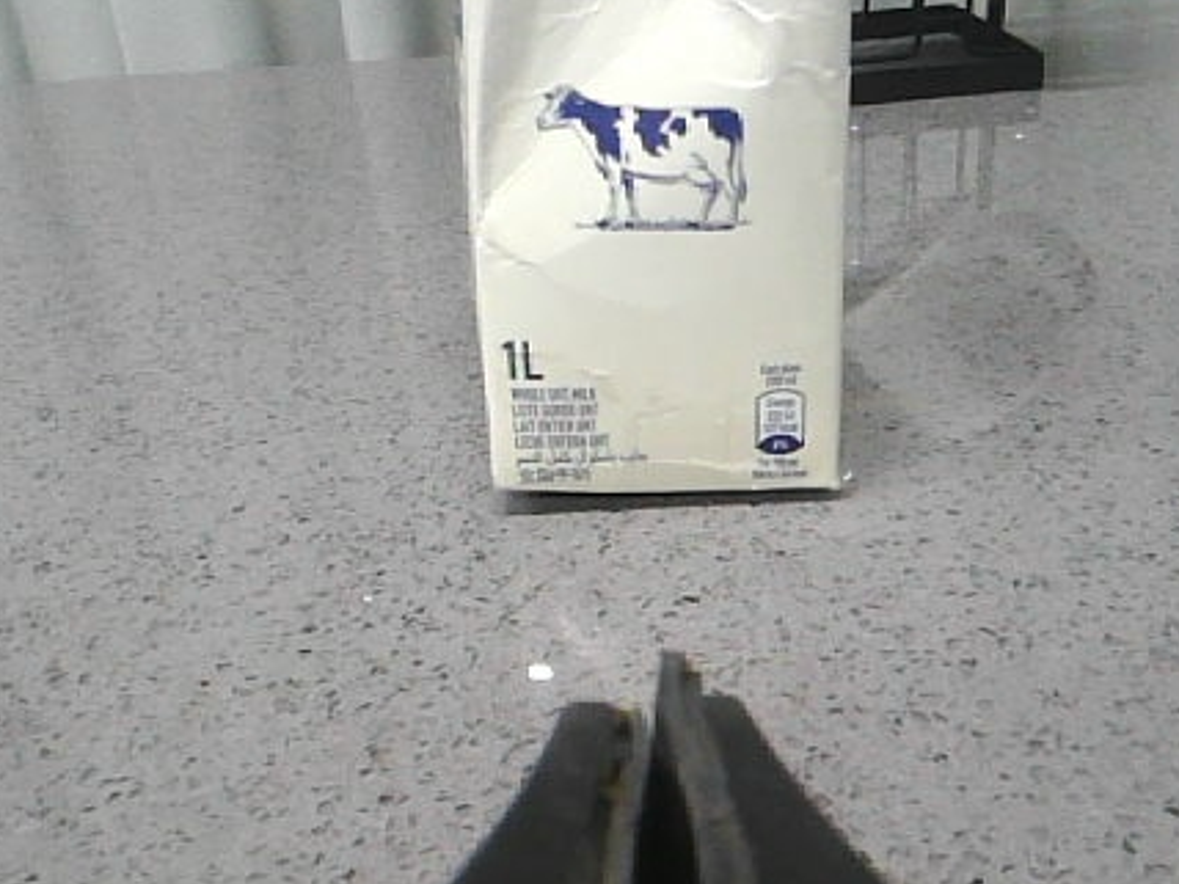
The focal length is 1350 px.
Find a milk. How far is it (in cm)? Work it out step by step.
Pixel: (648, 213)
Edges: (466, 190), (843, 183)
Apparent size = sqrt((843 - 466)**2 + (190 - 183)**2) = 377 px
True size ~ 7.2 cm
Depth = focal length * true size / apparent size = 1350 * 7.2 / 377 = 25.8 cm
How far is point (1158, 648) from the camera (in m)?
0.237
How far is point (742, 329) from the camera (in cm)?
26.9
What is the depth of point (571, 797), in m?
0.098
